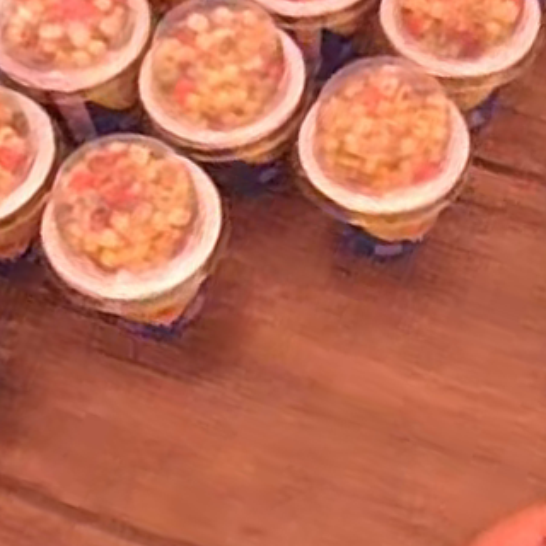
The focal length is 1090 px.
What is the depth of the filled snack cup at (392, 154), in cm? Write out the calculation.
Opposite edges: (319, 92), (450, 204)
Physical span ≈ 7.5 cm
Span in the image = sqrt((450 - 319)^2 + (204 - 92)^2) = 172 px
Distance = focal length * physical span / span in the image = 1090 * 7.5 / 172 = 47.5 cm
